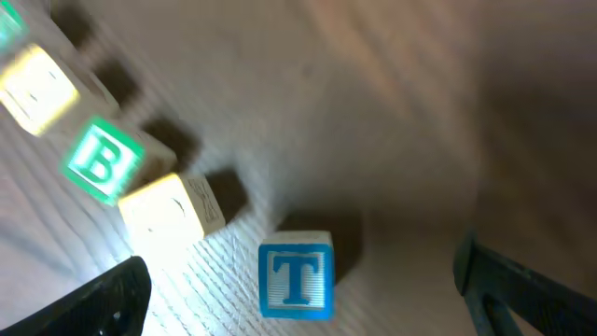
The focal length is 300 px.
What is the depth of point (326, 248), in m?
0.121
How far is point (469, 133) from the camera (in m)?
0.147
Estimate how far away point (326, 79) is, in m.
0.154
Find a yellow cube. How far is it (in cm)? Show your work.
Position in the image: (171, 211)
Edge pixels: (130, 234), (211, 193)
Size in pixels = √((211 − 130)² + (234 − 193)²) = 91 px
True size ≈ 3.9 cm
Depth = focal length × true size ÷ size in pixels = 300 × 3.9 ÷ 91 = 12.9 cm
